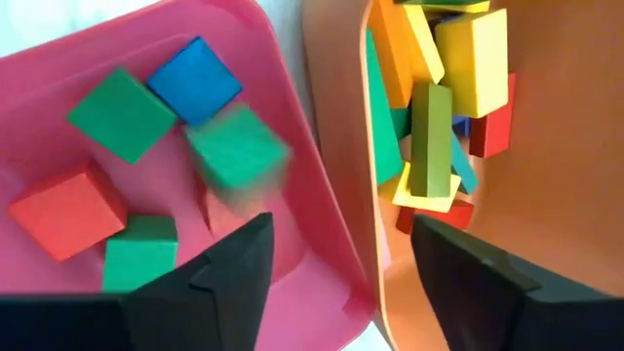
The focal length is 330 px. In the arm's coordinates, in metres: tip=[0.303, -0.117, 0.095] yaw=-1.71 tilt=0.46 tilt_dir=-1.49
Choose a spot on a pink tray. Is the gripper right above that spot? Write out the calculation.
Pink tray: at (292, 185)
Going straight down, the gripper lands at: (274, 181)
Gap right in the image ≈ 0.016 m
Gap up in the image ≈ -0.009 m
Image right, in the arm's axes = (cos(yaw), sin(yaw)) = (cos(-1.71), sin(-1.71)) = (-0.139, -0.990)
Image up, in the arm's axes = (-sin(yaw), cos(yaw)) = (0.990, -0.139)
Move = gap right × image right + gap up × image up = 0.016 × (-0.139, -0.990) + (-0.009) × (0.990, -0.139) = (-0.011, -0.015) m
New position = tip + move = (0.303, -0.117) + (-0.011, -0.015) = (0.292, -0.132) m
Distance to move = √((-0.011)² + (-0.015)²) = 0.019 m
Lined up (within 0.02 m)? 0.019 < 0.02, so yes
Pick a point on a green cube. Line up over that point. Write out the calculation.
Green cube: at (239, 151)
Going straight down, the gripper lands at: (274, 181)
Gap right in the image ≈ -0.022 m
Gap up in the image ≈ 0.020 m
Image right, in the arm's axes = (cos(yaw), sin(yaw)) = (cos(-1.71), sin(-1.71)) = (-0.139, -0.990)
Image up, in the arm's axes = (-sin(yaw), cos(yaw)) = (0.990, -0.139)
Move = gap right × image right + gap up × image up = -0.022 × (-0.139, -0.990) + 0.020 × (0.990, -0.139) = (0.023, 0.019) m
New position = tip + move = (0.303, -0.117) + (0.023, 0.019) = (0.326, -0.098) m
Distance to move = √(0.023² + 0.019²) = 0.030 m
Already lined up (within 0.02 m)? 0.030 ≥ 0.02, so no
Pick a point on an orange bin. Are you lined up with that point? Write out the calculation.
Orange bin: at (546, 195)
Going straight down, the gripper lands at: (274, 181)
Gap right in the image ≈ 0.213 m
Gap up in the image ≈ -0.031 m
Image right, in the arm's axes = (cos(yaw), sin(yaw)) = (cos(-1.71), sin(-1.71)) = (-0.139, -0.990)
Image up, in the arm's axes = (-sin(yaw), cos(yaw)) = (0.990, -0.139)
Move = gap right × image right + gap up × image up = 0.213 × (-0.139, -0.990) + (-0.031) × (0.990, -0.139) = (-0.060, -0.207) m
New position = tip + move = (0.303, -0.117) + (-0.060, -0.207) = (0.243, -0.324) m
Distance to move = √((-0.060)² + (-0.207)²) = 0.216 m
Lined up (within 0.02 m)? 0.216 ≥ 0.02, so no
